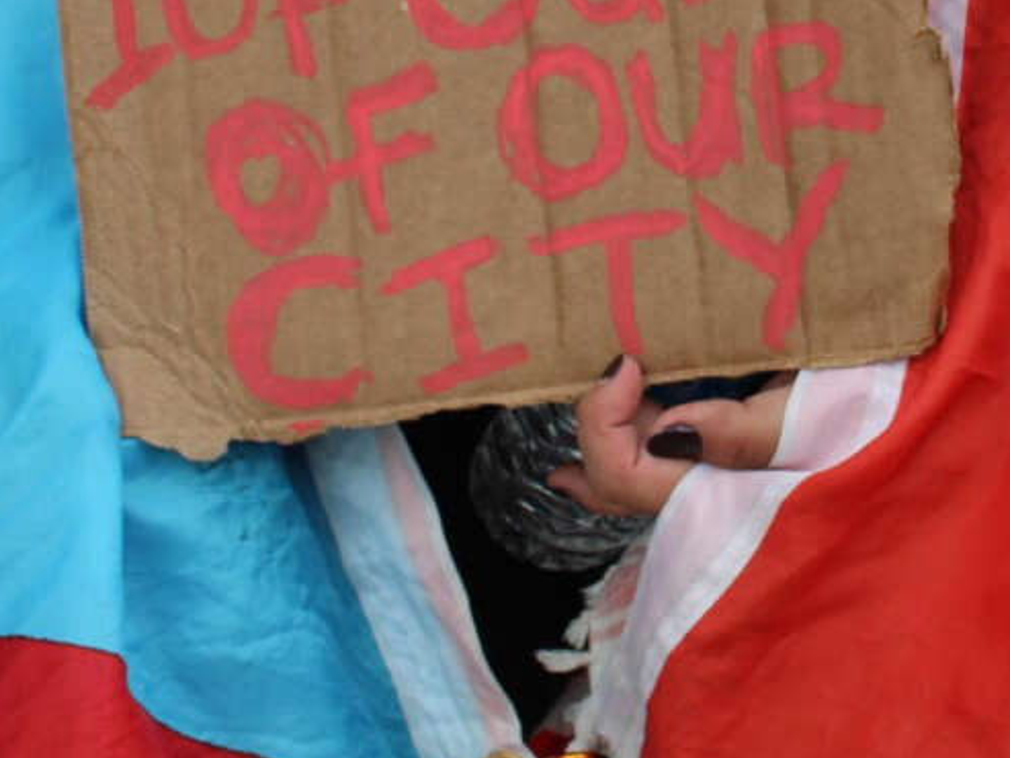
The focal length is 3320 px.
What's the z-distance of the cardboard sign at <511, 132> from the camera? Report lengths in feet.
4.6
